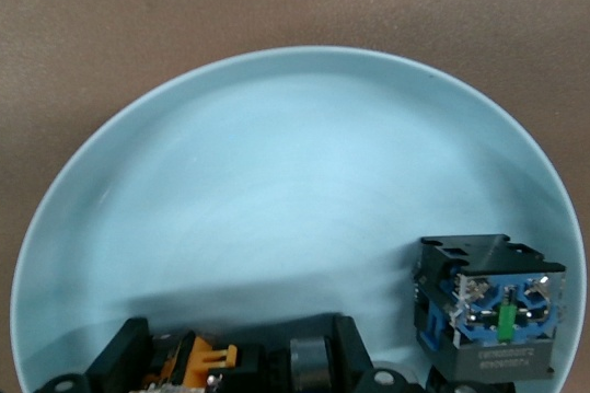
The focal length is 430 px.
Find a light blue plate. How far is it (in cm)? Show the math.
Pixel: (269, 186)
Endpoints: (37, 211), (581, 244)
Apparent size = √((581 − 37)² + (244 − 211)²) = 545 px
Physical size ≈ 16.6 cm
Depth = focal length × physical size / apparent size = 430 × 16.6 / 545 = 13.1 cm
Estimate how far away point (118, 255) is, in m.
0.14
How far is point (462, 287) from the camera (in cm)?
12.4
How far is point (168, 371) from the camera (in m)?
0.13
